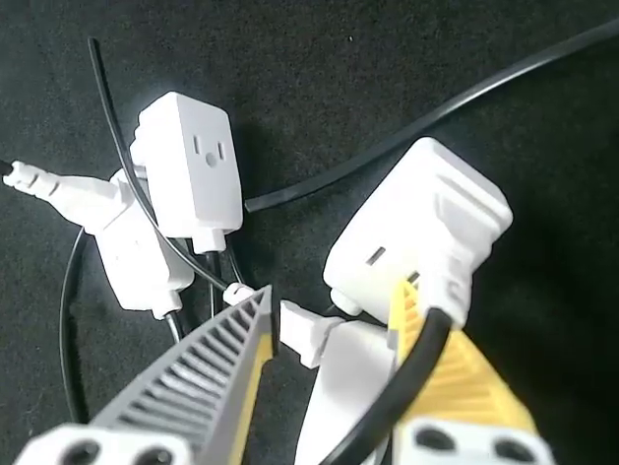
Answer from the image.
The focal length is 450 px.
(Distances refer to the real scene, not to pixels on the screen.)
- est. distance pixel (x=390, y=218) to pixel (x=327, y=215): 4.2 cm
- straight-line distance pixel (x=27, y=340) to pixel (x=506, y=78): 24.3 cm
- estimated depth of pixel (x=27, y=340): 22.4 cm
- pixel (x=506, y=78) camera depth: 14.1 cm
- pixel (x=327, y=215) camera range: 16.4 cm
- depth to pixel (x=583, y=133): 13.3 cm
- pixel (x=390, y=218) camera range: 12.5 cm
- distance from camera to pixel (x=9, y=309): 23.4 cm
